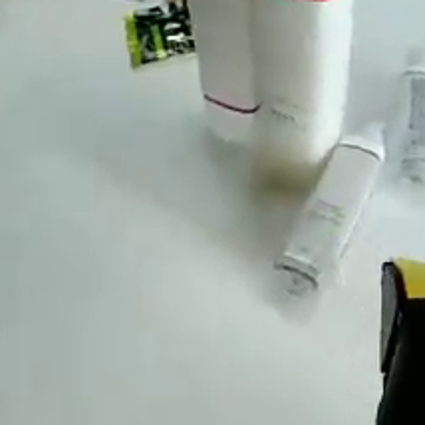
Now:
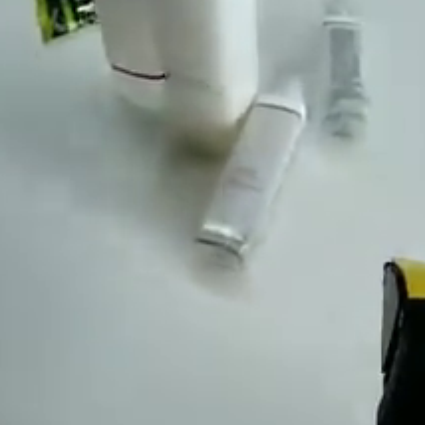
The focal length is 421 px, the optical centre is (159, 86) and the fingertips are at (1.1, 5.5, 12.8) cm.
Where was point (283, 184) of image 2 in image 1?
[360, 221]
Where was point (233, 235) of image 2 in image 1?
[310, 263]
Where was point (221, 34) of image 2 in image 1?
[316, 76]
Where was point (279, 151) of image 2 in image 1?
[358, 190]
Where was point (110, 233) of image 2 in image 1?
[189, 253]
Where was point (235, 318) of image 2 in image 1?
[305, 342]
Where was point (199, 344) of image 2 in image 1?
[267, 365]
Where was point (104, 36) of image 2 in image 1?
[200, 67]
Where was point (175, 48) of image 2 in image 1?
[271, 85]
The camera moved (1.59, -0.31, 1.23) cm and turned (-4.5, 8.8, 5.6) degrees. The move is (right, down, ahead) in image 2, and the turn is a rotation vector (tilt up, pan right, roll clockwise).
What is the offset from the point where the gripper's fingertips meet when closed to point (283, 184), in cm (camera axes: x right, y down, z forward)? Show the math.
In image 1: (360, 221)
Lens distortion: too large to triangulate
Depth by eye: about 21.1 cm
Right of the camera: about 6.6 cm
Down from the camera: about 5.1 cm
Offset = (right, down, depth) - fingertips = (6.6, 5.1, 21.1) - (1.1, 5.5, 12.8) = (5.5, -0.4, 8.3) cm
Between the fingers? no
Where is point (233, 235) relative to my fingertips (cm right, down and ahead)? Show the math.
In image 1: (310, 263)
Lens distortion: too large to triangulate
Depth by eye: about 16.7 cm
Right of the camera: about 3.1 cm
Down from the camera: about 6.2 cm
Offset = (right, down, depth) - fingertips = (3.1, 6.2, 16.7) - (1.1, 5.5, 12.8) = (2.0, 0.7, 3.9) cm
Between the fingers? no
